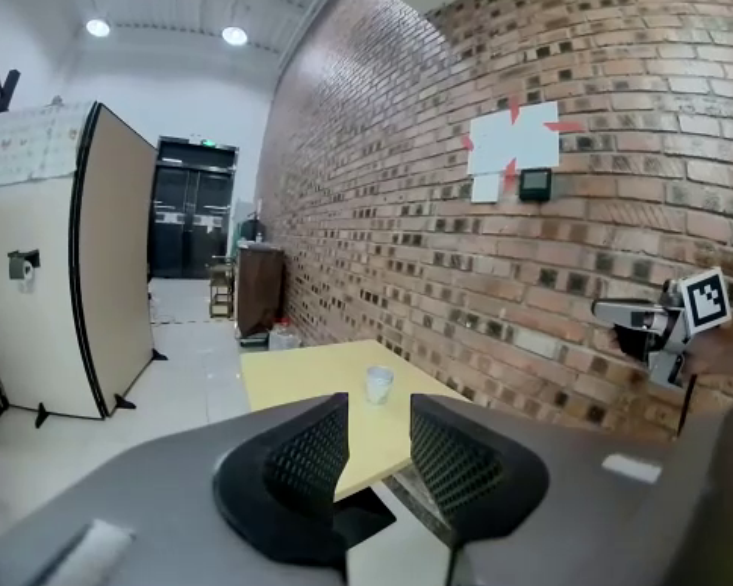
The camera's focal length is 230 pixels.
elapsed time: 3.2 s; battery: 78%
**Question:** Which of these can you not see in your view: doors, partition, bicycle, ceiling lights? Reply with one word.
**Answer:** Bicycle

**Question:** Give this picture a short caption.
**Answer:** Robot gripper in a brick-walled room

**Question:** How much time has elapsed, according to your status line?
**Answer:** 3.2 seconds

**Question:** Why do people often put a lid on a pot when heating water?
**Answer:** A lid traps heat, so the water boils sooner.

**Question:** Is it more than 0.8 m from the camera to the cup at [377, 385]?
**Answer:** no

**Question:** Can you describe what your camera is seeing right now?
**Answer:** An open gripper with black textured fingers faces a yellow tabletop in a room with a brick-patterned wall, a partition panel and dark doors at the far end.

